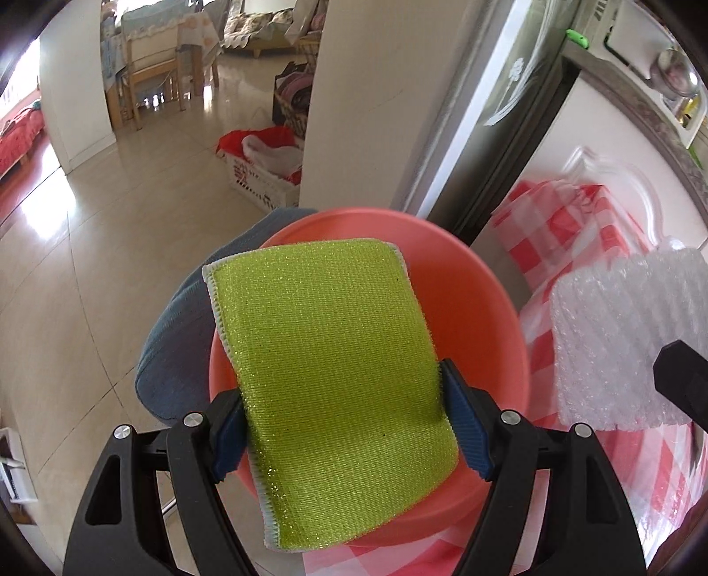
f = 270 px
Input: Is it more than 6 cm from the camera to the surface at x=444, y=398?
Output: Yes
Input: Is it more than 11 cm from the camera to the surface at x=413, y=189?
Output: Yes
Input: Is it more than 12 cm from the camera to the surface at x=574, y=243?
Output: Yes
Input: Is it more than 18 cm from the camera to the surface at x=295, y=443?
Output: No
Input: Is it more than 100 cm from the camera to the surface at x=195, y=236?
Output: No
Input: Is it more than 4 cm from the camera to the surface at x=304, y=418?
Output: Yes
